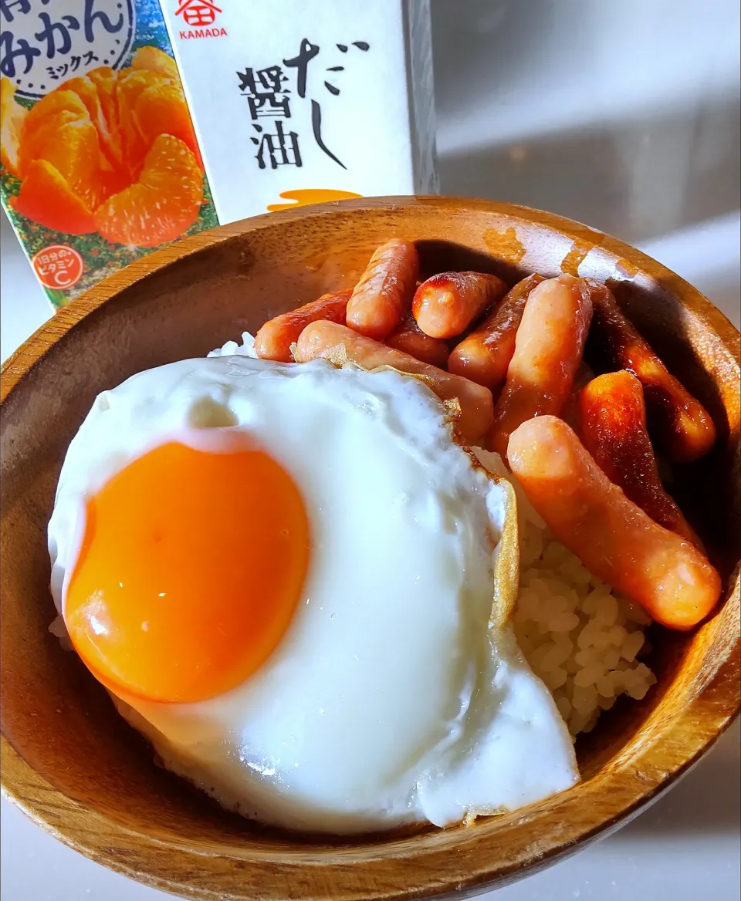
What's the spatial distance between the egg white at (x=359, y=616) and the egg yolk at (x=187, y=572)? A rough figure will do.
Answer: 3 centimeters
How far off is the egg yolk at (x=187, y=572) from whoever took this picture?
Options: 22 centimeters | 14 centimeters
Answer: 22 centimeters
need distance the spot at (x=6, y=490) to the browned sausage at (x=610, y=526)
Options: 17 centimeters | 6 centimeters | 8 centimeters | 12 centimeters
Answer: 12 centimeters
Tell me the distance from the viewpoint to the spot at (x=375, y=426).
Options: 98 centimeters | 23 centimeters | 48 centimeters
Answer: 23 centimeters
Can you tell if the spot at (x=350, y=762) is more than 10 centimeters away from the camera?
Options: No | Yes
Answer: Yes
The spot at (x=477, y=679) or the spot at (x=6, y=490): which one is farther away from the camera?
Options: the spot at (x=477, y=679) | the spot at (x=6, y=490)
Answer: the spot at (x=6, y=490)
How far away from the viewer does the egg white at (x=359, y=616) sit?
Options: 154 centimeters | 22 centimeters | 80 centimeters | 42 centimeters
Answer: 22 centimeters
